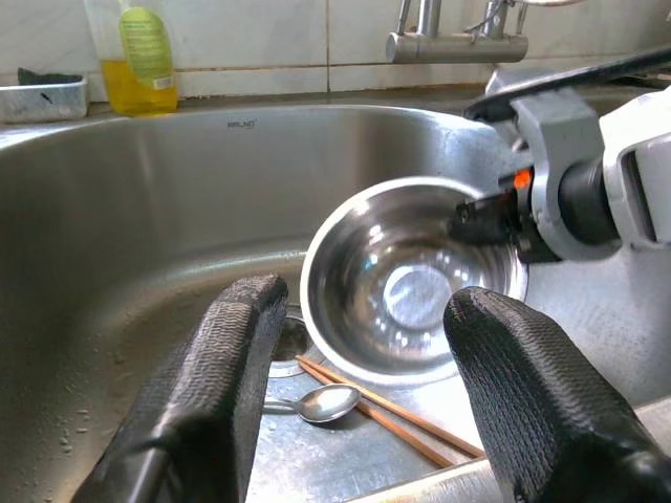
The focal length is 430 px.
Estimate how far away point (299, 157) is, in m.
0.497
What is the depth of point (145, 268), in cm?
46.7
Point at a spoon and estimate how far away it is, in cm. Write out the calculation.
Pixel: (325, 401)
Edge pixels: (274, 414), (361, 397)
Apparent size = √((361 − 274)² + (414 − 397)²) = 89 px
Actual size ≈ 7.5 cm
Distance from the camera = focal length × actual size / apparent size = 430 × 7.5 / 89 = 36.2 cm
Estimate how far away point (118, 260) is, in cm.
43.9
